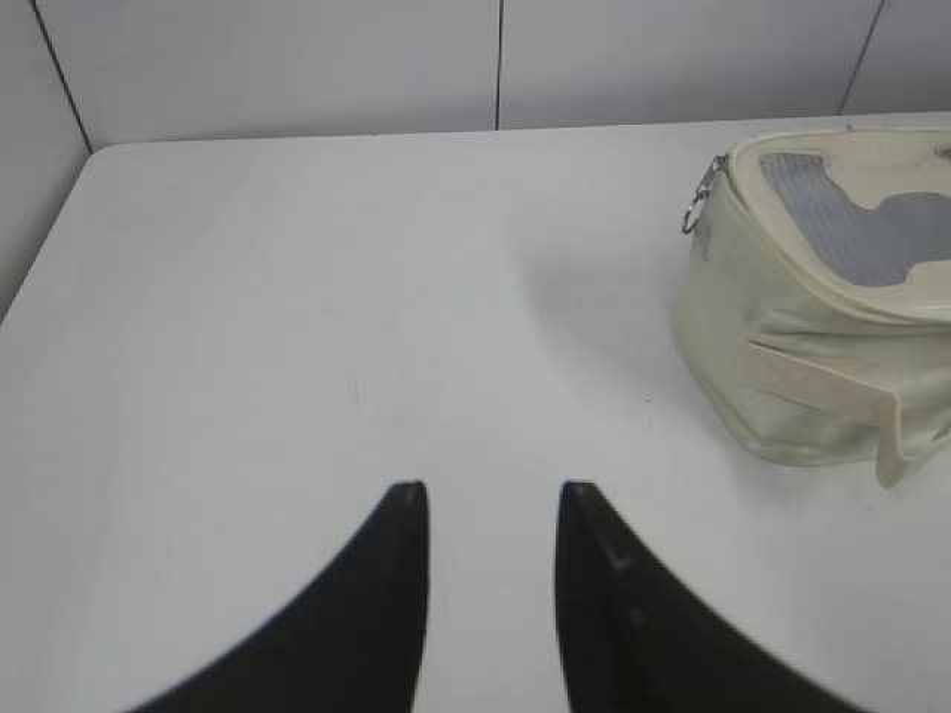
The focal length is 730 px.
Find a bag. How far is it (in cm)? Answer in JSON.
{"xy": [810, 342], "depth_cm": 38.5}
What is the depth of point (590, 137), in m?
0.73
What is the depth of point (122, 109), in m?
0.71
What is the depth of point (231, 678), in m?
0.07
